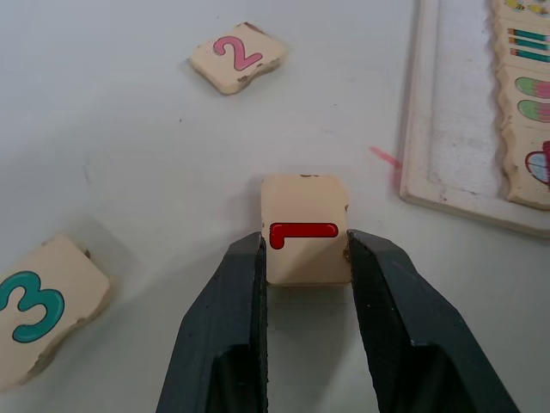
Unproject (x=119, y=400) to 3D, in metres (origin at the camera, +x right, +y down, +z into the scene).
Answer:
(-0.039, 0.048, 0.083)

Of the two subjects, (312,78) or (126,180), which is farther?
(312,78)

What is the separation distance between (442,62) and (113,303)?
0.160m

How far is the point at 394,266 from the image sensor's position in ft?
0.246

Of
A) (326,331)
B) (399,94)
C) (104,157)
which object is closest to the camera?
(326,331)

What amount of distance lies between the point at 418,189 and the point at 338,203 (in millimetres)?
33

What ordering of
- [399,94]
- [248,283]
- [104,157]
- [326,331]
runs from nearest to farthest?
[248,283] → [326,331] → [104,157] → [399,94]

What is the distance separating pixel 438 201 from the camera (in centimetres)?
11.5

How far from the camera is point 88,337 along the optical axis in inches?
3.50

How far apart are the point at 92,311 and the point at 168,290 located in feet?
0.067

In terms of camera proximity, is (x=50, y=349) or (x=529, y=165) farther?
(x=529, y=165)

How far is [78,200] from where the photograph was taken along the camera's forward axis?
0.355ft

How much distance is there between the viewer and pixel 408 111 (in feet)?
0.442

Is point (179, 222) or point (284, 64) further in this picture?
point (284, 64)

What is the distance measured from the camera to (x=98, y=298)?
0.093m

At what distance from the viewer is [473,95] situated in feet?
0.456

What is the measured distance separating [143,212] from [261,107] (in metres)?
0.059

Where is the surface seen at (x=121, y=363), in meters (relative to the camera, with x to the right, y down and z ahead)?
(-0.040, 0.041, 0.087)

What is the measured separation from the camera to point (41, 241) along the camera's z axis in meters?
0.101

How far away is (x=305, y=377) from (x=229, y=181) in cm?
6.5

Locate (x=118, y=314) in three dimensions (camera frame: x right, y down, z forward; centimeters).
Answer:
(-4.3, 3.0, 9.2)

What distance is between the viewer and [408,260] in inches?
3.03

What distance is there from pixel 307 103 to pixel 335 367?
0.095 meters
